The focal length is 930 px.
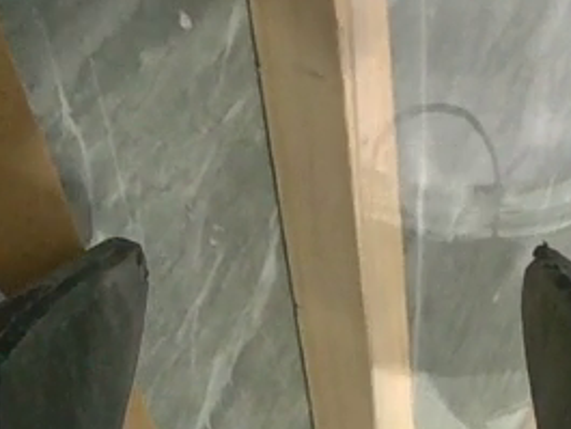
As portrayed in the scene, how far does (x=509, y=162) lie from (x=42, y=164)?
0.174 m

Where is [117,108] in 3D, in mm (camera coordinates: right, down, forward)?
(-27, -17, 154)

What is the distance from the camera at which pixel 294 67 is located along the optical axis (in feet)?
0.555

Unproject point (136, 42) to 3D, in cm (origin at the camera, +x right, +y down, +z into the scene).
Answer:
(-2.4, -2.8, 15.2)

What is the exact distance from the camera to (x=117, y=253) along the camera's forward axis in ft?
0.453

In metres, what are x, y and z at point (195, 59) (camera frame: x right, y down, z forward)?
(-0.015, -0.027, 0.163)

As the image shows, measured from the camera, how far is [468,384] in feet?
1.018

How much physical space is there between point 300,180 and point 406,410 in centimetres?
7.7

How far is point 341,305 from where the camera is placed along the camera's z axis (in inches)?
7.93

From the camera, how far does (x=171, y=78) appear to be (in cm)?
16.0

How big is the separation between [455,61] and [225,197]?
84 mm

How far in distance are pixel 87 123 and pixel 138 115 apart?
0.034 feet

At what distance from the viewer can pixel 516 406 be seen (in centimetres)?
35.4

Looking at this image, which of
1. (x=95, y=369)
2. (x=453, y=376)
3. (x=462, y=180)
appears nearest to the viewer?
(x=95, y=369)

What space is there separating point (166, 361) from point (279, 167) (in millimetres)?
44

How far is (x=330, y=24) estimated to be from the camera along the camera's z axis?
0.519 ft

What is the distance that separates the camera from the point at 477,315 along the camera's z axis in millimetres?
297

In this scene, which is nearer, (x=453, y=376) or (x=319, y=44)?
(x=319, y=44)

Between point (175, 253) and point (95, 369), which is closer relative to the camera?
point (95, 369)

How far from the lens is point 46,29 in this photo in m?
0.138

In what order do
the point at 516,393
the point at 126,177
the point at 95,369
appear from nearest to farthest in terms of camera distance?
the point at 95,369, the point at 126,177, the point at 516,393

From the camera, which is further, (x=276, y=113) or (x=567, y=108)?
(x=567, y=108)

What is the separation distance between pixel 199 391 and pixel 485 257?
124 millimetres
